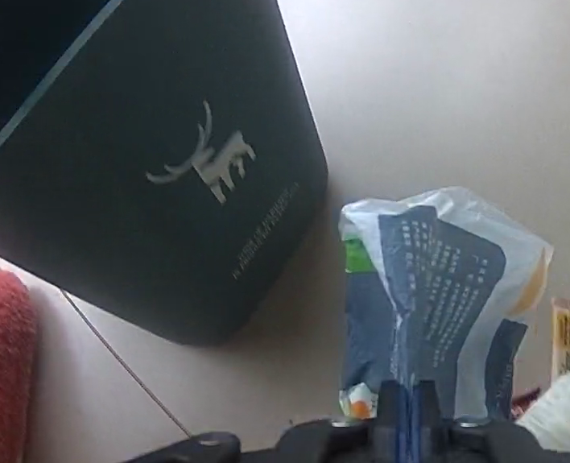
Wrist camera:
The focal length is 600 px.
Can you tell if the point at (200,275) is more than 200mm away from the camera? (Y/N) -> Y
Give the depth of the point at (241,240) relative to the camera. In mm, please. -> Approx. 394mm
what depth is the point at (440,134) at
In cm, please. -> Approx. 48.4cm
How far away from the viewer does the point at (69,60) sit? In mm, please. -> Approx. 220mm
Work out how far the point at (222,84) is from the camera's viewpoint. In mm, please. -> Approx. 304mm
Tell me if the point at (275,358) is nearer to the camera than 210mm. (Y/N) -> N
